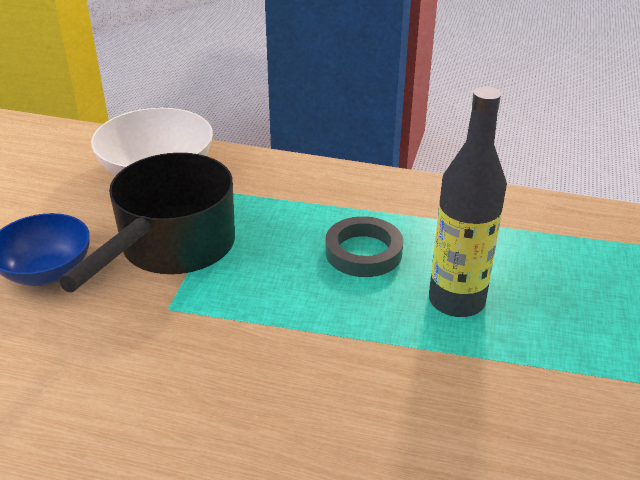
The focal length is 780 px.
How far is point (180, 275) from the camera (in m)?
1.075
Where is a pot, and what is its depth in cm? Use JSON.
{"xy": [166, 197], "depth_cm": 118.8}
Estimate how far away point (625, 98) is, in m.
3.484
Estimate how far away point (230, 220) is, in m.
1.096
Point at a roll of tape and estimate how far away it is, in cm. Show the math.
Location: (364, 262)
Opposite edges: (325, 246), (402, 246)
Apparent span = 402 - 325 = 77 px
True span ≈ 10.8 cm
Depth = focal length · true span / apparent span = 780 · 10.8 / 77 = 109.4 cm
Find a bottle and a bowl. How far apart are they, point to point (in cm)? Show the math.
Bottle: pixel (469, 215), depth ≈ 91.2 cm
Bowl: pixel (150, 136), depth ≈ 132.9 cm
Gap across the image ≈ 48.8 cm
Depth gap = 132.9 - 91.2 = 41.7 cm
Distance = √(gap across the image² + depth gap²) = √(48.8² + 41.7²) = 64.2 cm
